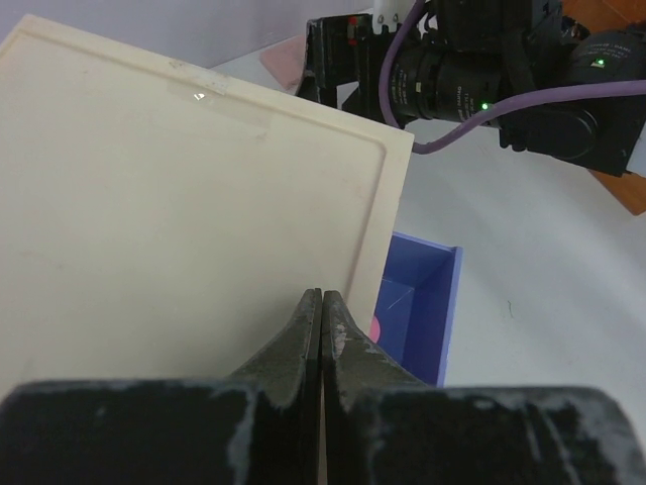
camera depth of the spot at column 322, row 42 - 13 in
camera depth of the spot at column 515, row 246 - 17 in
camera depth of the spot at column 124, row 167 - 7 in
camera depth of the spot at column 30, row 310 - 6 in
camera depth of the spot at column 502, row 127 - 11 in
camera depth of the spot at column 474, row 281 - 17 in
